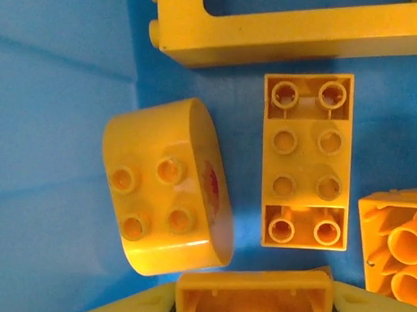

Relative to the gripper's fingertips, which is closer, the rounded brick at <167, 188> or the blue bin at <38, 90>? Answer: The rounded brick.
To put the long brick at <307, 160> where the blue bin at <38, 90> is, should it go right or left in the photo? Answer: Left.
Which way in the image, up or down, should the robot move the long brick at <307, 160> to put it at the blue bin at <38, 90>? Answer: Up.
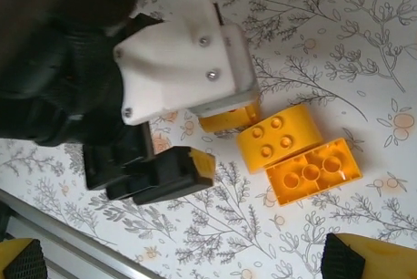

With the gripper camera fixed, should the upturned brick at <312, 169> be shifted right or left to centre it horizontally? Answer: Left.
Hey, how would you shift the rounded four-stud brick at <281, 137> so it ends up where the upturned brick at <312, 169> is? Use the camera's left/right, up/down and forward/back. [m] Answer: 0.025 metres right, 0.025 metres down, 0.003 metres forward.
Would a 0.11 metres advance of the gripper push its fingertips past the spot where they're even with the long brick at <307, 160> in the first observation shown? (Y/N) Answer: Y.
